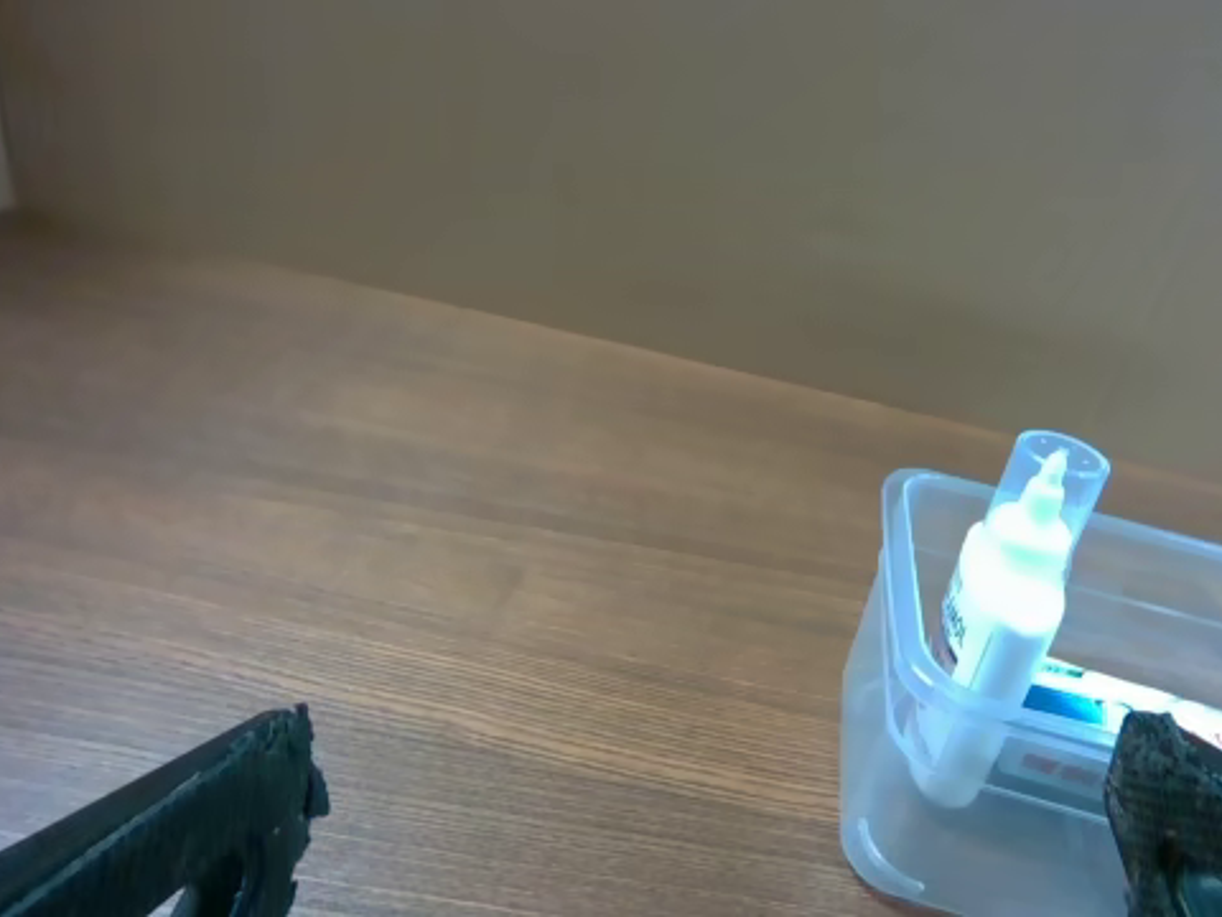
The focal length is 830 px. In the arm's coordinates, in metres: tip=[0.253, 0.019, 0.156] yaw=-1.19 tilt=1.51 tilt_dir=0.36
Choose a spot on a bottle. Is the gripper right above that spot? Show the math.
Bottle: pixel (1001, 599)
Going straight down, the gripper lands: below the image
Error right in the image ≈ 0.108 m
Error up in the image ≈ 0.137 m
Image right, in the arm's axes = (cos(yaw), sin(yaw)) = (cos(-1.19), sin(-1.19)) = (0.372, -0.928)
Image up, in the arm's axes = (-sin(yaw), cos(yaw)) = (0.928, 0.372)
Move = error right × image right + error up × image up = 0.108 × (0.372, -0.928) + 0.137 × (0.928, 0.372) = (0.167, -0.049) m
New position = tip + move = (0.253, 0.019) + (0.167, -0.049) = (0.420, -0.030) m
Length of the move = √(0.167² + (-0.049)²) = 0.174 m
Lined up (within 0.02 m)? 0.174 ≥ 0.02, so no
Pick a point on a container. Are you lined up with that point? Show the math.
Container: pixel (920, 790)
Going straight down, the gripper lands: below the image
Error right in the image ≈ 0.087 m
Error up in the image ≈ 0.097 m
Image right, in the arm's axes = (cos(yaw), sin(yaw)) = (cos(-1.19), sin(-1.19)) = (0.372, -0.928)
Image up, in the arm's axes = (-sin(yaw), cos(yaw)) = (0.928, 0.372)
Move = error right × image right + error up × image up = 0.087 × (0.372, -0.928) + 0.097 × (0.928, 0.372) = (0.122, -0.045) m
New position = tip + move = (0.253, 0.019) + (0.122, -0.045) = (0.375, -0.026) m
Length of the move = √(0.122² + (-0.045)²) = 0.130 m
Lined up (within 0.02 m)? 0.130 ≥ 0.02, so no
